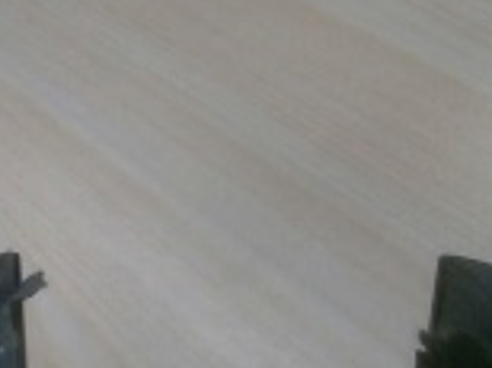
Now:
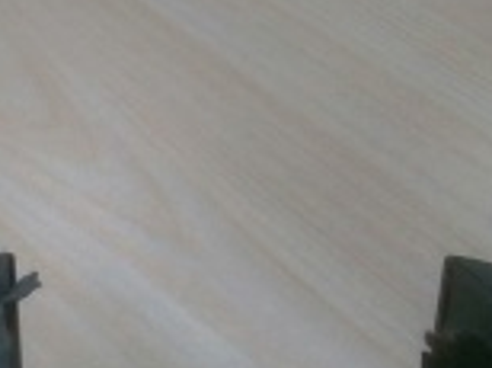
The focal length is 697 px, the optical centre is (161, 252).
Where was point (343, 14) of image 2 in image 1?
[236, 106]
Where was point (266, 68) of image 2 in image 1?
[153, 171]
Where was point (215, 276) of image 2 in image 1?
out of view
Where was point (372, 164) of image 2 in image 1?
[256, 276]
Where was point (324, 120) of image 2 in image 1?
[209, 226]
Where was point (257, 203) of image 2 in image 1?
[133, 324]
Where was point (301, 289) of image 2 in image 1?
out of view
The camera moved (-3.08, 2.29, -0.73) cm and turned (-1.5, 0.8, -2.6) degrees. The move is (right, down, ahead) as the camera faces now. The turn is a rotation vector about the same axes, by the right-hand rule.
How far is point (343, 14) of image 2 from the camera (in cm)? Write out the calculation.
Match in image 1: (236, 106)
Lens distortion: small
With the camera's turn undone = (236, 106) rotated by (1.5, -0.8, 2.6) degrees = (234, 90)
Parallax in x = 234 − 343 = -109 px
Pixels from centre = 234 − 161 = 73 px
Depth = (focal length × move right − pixels from centre × move ahead) ÷ parallax = (697 × (-3.08) − 73 × (-0.73)) ÷ (-109) = (-2146.76 − (-53.29)) ÷ (-109) = -2093.47 ÷ (-109) = 19.2 cm
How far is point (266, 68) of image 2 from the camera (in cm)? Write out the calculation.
Match in image 1: (153, 171)
Lens distortion: small
With the camera's turn undone = (153, 171) rotated by (1.5, -0.8, 2.6) degrees = (147, 152)
Parallax in x = 147 − 266 = -119 px
Pixels from centre = 147 − 161 = -14 px
Depth = (focal length × move right − pixels from centre × move ahead) ÷ parallax = (697 × (-3.08) − (-14) × (-0.73)) ÷ (-119) = (-2146.76 − 10.22) ÷ (-119) = -2156.98 ÷ (-119) = 18.1 cm
